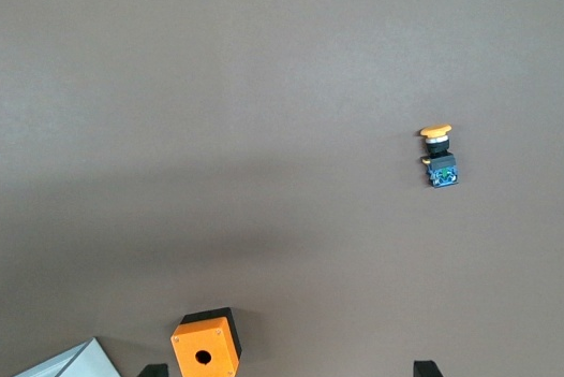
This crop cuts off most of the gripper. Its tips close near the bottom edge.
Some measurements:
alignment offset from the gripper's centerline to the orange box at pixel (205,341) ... 138 millimeters left / 149 millimeters down
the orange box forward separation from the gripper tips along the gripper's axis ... 379 millimeters
